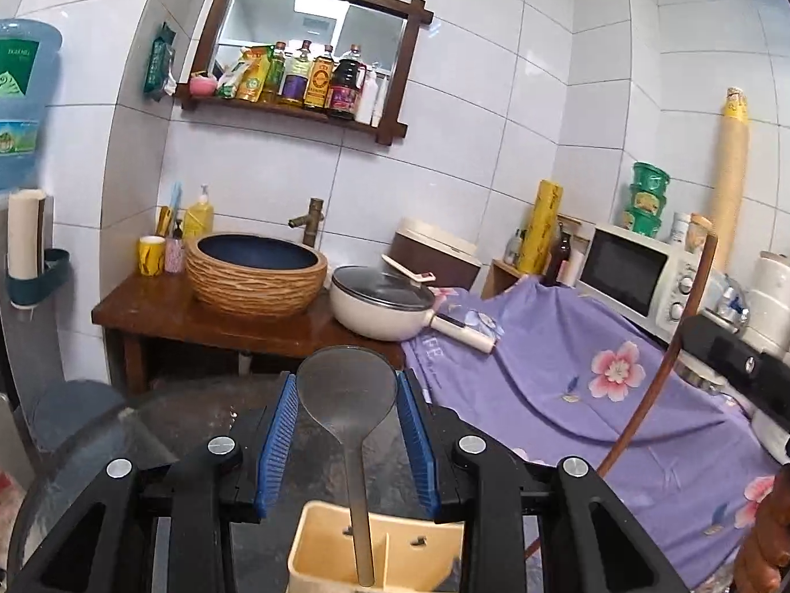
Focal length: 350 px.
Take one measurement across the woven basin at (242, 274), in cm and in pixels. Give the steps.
Actual size ≈ 34.8 cm
Edges: (187, 271), (323, 280)
Size in the image = √((323 - 187)² + (280 - 271)²) = 136 px
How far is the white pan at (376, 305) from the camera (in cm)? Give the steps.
Actual size ≈ 43.7 cm
Edges: (330, 290), (494, 341)
Size in the image = √((494 - 330)² + (341 - 290)²) = 172 px
Depth = focal length × actual size / size in the image = 350 × 43.7 / 172 = 88.9 cm
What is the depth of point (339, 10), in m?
0.94
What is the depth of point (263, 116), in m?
1.03
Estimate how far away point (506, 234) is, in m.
1.33
